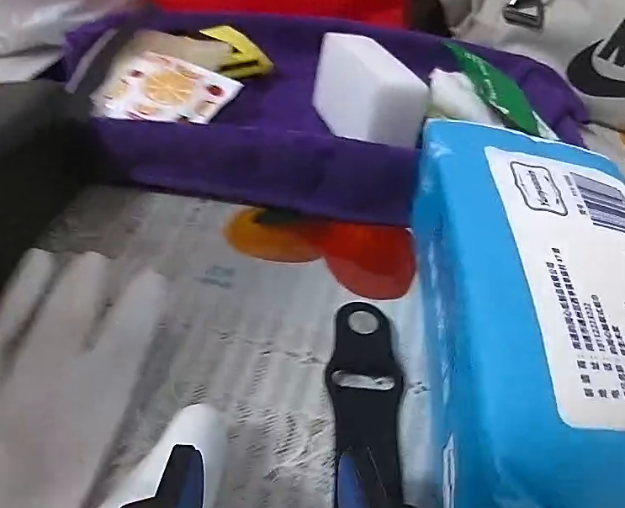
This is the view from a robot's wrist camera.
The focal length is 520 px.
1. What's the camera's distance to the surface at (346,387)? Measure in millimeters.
Its depth is about 170 mm.
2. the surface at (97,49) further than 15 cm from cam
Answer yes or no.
Yes
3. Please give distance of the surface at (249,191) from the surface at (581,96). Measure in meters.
The distance is about 0.299 m.
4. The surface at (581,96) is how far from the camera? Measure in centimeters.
Around 36.8 cm.
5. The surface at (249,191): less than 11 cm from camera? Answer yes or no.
No
